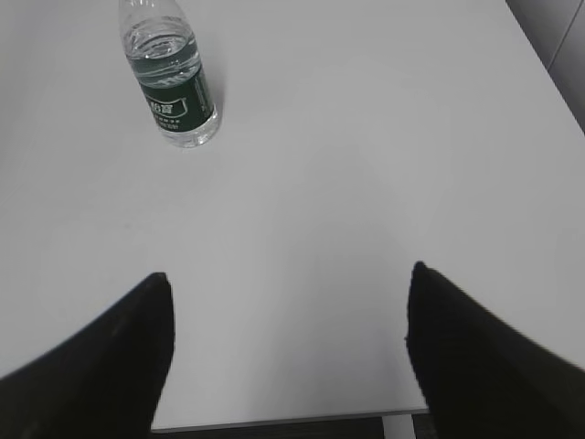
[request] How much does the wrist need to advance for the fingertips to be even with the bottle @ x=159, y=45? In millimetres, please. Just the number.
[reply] 280
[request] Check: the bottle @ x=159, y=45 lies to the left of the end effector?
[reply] yes
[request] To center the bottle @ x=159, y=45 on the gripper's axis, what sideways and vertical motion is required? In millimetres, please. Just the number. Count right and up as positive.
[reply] (-98, 39)
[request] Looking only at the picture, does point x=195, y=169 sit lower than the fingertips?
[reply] no
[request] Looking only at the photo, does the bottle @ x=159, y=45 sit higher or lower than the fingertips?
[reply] higher
